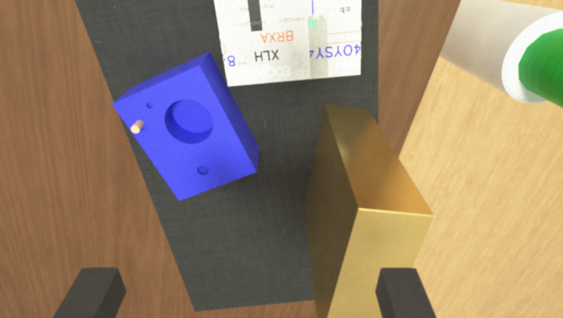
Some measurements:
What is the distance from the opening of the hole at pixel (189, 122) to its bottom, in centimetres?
3
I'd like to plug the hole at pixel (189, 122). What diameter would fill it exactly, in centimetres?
5
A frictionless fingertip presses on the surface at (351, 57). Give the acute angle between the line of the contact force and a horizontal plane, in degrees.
90
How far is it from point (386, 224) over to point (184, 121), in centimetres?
23
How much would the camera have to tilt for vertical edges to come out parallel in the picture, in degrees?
61
